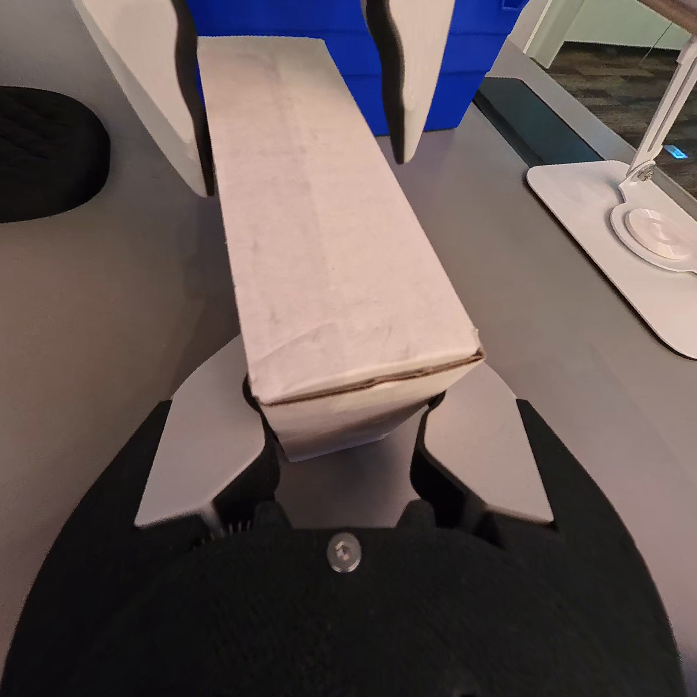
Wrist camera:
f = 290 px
nearer the camera, the spot at pixel column 589, row 117 or the spot at pixel column 219, row 54:
spot at pixel column 219, row 54
greater camera distance (the spot at pixel column 469, row 137, the spot at pixel column 577, row 588):
spot at pixel column 469, row 137
camera-to-spot at pixel column 176, row 402 distance (centimetres):
8.7
the spot at pixel column 413, row 129 observed depth (centimetres):
10.8
point-to-point distance the spot at pixel column 72, row 166–the spot at pixel column 577, row 588 (centimetres):
31.1
camera range to the spot at pixel column 72, row 166 (centimetres):
19.4
